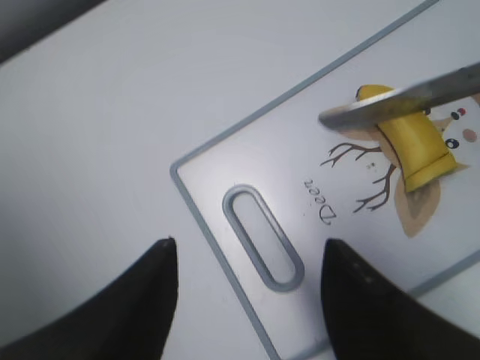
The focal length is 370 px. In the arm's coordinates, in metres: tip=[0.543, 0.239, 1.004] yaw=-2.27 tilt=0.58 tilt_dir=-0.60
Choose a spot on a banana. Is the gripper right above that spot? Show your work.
Banana: pixel (424, 155)
Where the gripper would land: (261, 256)
Gap right in the image ≈ 0.137 m
Gap up in the image ≈ 0.084 m
Image right, in the arm's axes = (cos(yaw), sin(yaw)) = (cos(-2.27), sin(-2.27)) = (-0.644, -0.765)
Image up, in the arm's axes = (-sin(yaw), cos(yaw)) = (0.765, -0.644)
Move = gap right × image right + gap up × image up = 0.137 × (-0.644, -0.765) + 0.084 × (0.765, -0.644) = (-0.024, -0.159) m
New position = tip + move = (0.543, 0.239) + (-0.024, -0.159) = (0.519, 0.080) m
Distance to move = √((-0.024)² + (-0.159)²) = 0.161 m
Lined up (within 0.02 m)? 0.161 ≥ 0.02, so no
